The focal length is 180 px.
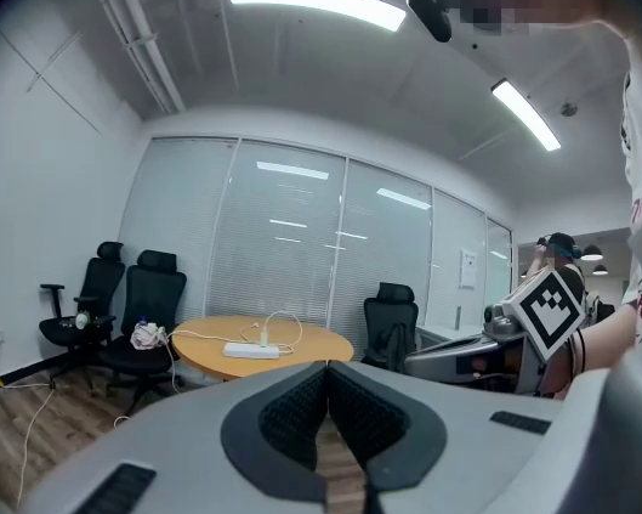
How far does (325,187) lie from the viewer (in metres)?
1.697

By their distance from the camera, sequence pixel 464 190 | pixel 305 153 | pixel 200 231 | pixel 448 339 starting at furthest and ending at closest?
pixel 464 190, pixel 305 153, pixel 200 231, pixel 448 339

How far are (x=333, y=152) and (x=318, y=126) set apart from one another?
37.2 centimetres

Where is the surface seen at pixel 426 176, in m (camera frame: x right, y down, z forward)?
(1.268, -0.997, 1.962)

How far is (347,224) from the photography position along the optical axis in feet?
5.546

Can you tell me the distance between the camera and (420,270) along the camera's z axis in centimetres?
178.8

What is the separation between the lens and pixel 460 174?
210.3 cm

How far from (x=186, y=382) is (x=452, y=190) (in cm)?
365.7

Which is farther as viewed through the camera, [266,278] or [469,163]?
[469,163]

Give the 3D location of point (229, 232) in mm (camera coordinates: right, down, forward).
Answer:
(-785, -218, 1498)

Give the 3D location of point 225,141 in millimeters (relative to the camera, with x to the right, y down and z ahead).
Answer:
(-953, -1165, 1576)

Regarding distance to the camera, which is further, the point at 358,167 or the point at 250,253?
the point at 358,167

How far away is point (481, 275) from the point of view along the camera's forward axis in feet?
6.536

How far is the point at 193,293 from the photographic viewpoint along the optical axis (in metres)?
1.388

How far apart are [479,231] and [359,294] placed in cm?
204.9

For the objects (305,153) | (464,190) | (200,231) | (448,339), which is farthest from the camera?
(464,190)

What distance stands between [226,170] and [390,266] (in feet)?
5.955

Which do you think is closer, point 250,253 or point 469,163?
point 250,253

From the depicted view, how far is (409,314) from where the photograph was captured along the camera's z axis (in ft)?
4.704

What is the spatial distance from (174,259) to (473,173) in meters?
3.861

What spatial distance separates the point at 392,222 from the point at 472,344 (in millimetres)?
1784

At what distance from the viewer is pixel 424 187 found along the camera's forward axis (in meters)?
1.928

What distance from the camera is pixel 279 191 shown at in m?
1.616
